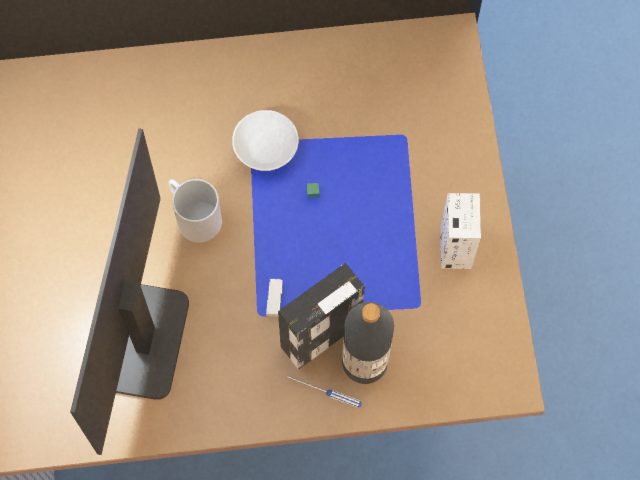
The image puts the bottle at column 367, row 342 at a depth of 2.5 m.
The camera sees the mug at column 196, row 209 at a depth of 2.9 m.
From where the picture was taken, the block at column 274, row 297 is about 2.8 m away.
